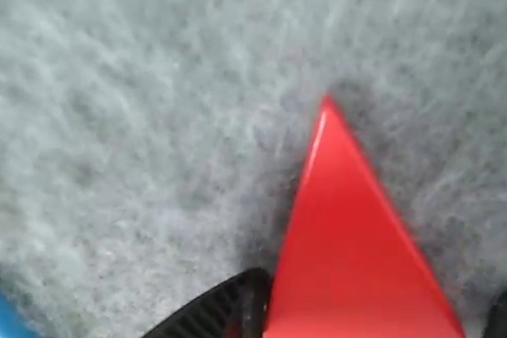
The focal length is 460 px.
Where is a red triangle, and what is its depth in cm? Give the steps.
Location: (362, 313)
Edge pixels: (279, 262), (450, 308)
Size in pixels = sqrt((450 - 279)**2 + (308 - 262)**2) = 177 px
Real size ~ 4.1 cm
Depth = focal length * real size / size in pixels = 460 * 4.1 / 177 = 10.7 cm
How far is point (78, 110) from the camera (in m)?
0.094
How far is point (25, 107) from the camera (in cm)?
9.4
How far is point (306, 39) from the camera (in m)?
0.086
